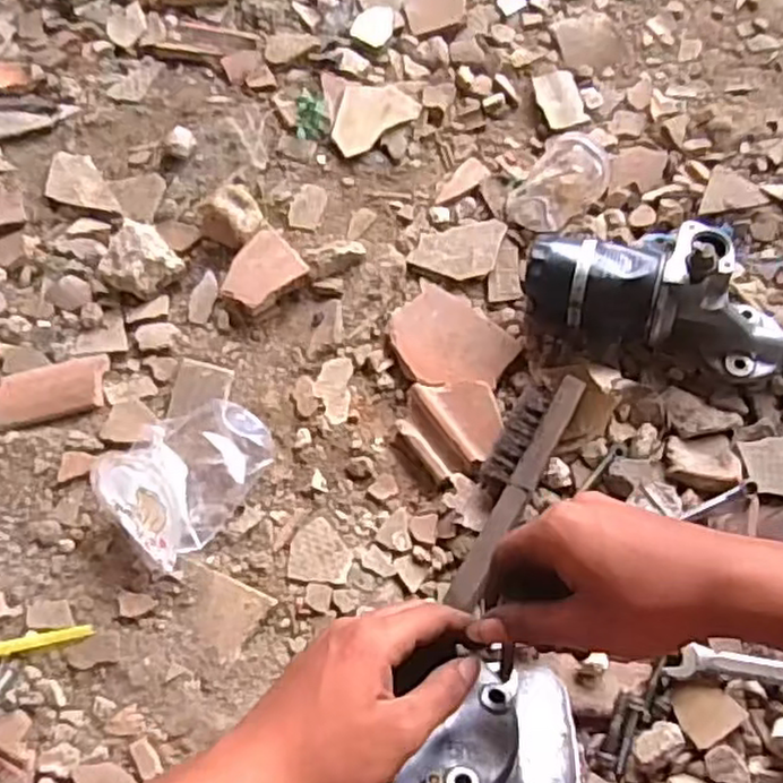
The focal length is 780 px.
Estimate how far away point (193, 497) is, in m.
0.586
